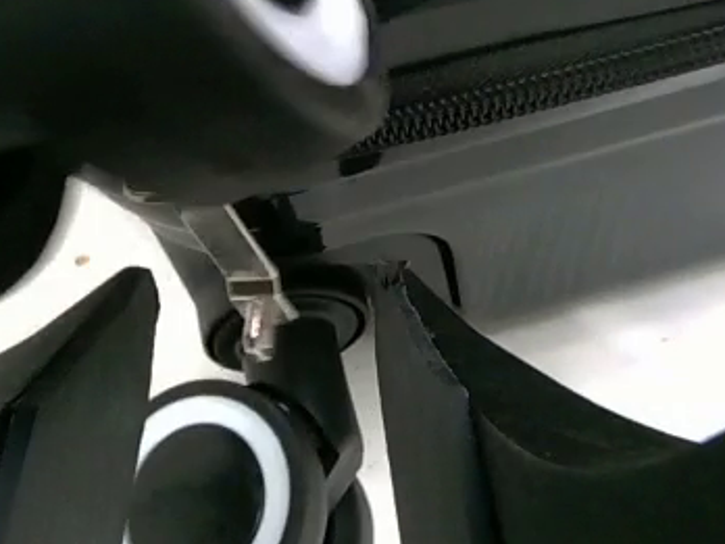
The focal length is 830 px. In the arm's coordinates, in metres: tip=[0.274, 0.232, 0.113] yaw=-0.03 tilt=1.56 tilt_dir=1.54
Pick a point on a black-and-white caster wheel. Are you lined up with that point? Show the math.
Black-and-white caster wheel: at (219, 513)
Going straight down, the gripper lands at: (320, 398)
Offset right in the picture ~ -0.023 m
Offset up in the picture ~ -0.023 m
Picture right, in the arm's axes = (cos(yaw), sin(yaw)) = (cos(-0.03), sin(-0.03)) = (1.000, -0.030)
Picture up, in the arm's axes = (-sin(yaw), cos(yaw)) = (0.030, 1.000)
Move = offset right * picture right + offset up * picture up = -0.023 * (1.000, -0.030) + (-0.023) * (0.030, 1.000) = (-0.024, -0.022) m
Goal = tip + move = (0.274, 0.232) + (-0.024, -0.022) = (0.250, 0.210) m
Length of the move = sqrt((-0.024)**2 + (-0.022)**2) = 0.033 m
Lined up (within 0.02 m)? 0.033 >= 0.02, so no
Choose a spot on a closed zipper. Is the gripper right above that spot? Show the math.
Closed zipper: at (603, 76)
Going straight down, the gripper lands at: (320, 398)
Offset right in the picture ~ 0.070 m
Offset up in the picture ~ 0.038 m
Picture right, in the arm's axes = (cos(yaw), sin(yaw)) = (cos(-0.03), sin(-0.03)) = (1.000, -0.030)
Picture up, in the arm's axes = (-sin(yaw), cos(yaw)) = (0.030, 1.000)
Move = offset right * picture right + offset up * picture up = 0.070 * (1.000, -0.030) + 0.038 * (0.030, 1.000) = (0.071, 0.036) m
Goal = tip + move = (0.274, 0.232) + (0.071, 0.036) = (0.345, 0.268) m
Length of the move = sqrt(0.071**2 + 0.036**2) = 0.080 m
Lined up (within 0.02 m)? 0.080 >= 0.02, so no
